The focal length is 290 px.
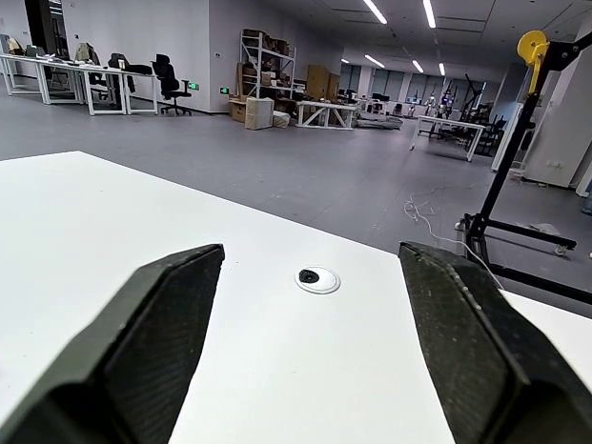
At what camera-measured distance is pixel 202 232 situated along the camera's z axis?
0.431 metres

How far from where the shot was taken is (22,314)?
263mm

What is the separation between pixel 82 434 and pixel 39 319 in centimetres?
28.9

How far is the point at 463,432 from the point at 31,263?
427mm

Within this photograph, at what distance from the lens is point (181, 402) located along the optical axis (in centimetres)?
7.1

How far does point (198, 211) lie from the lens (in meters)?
0.499

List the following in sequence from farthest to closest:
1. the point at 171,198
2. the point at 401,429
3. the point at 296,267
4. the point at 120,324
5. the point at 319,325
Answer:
the point at 171,198
the point at 296,267
the point at 319,325
the point at 401,429
the point at 120,324

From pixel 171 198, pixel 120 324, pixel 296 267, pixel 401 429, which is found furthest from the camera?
pixel 171 198

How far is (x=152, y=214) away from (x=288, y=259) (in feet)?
0.779

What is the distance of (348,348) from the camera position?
265mm

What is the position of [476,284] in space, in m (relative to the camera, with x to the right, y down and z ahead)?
(0.040, 0.014, 0.063)

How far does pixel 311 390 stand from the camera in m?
0.224

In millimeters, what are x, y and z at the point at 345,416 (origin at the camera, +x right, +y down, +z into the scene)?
(37, 144, 207)

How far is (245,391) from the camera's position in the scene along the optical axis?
0.715 ft

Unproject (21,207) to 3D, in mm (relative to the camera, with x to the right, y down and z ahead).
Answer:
(-406, -21, 442)

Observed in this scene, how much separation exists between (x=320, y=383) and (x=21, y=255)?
0.365 meters

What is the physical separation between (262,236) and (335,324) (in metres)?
0.195

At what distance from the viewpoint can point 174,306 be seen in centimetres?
7.0

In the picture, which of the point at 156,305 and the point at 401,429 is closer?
the point at 156,305

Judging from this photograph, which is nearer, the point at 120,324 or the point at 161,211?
the point at 120,324

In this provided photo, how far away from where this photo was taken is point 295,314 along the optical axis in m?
0.297
